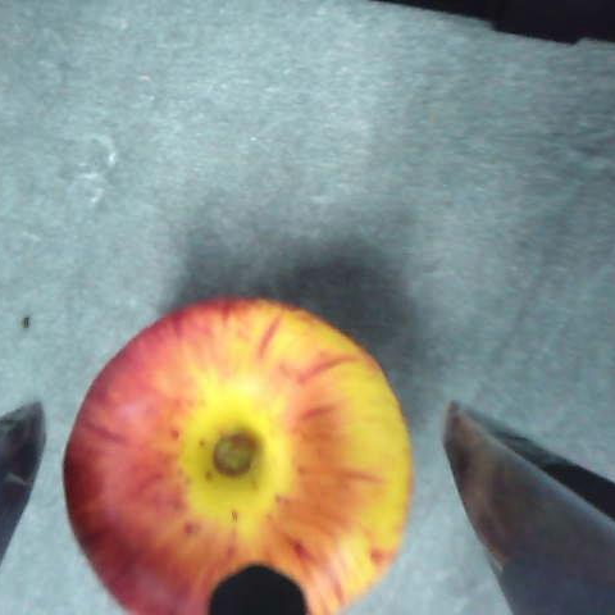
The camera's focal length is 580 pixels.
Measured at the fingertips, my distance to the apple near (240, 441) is 3 cm.
